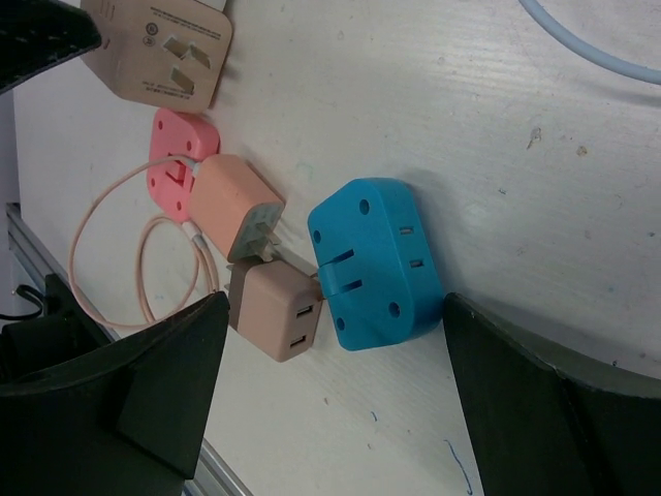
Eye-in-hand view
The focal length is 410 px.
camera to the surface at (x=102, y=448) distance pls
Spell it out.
Seventy-one millimetres.
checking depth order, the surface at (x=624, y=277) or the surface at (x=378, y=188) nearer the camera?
The surface at (x=624, y=277).
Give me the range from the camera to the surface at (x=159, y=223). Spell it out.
Three hundred twelve millimetres.
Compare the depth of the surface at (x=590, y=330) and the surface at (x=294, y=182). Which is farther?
The surface at (x=294, y=182).
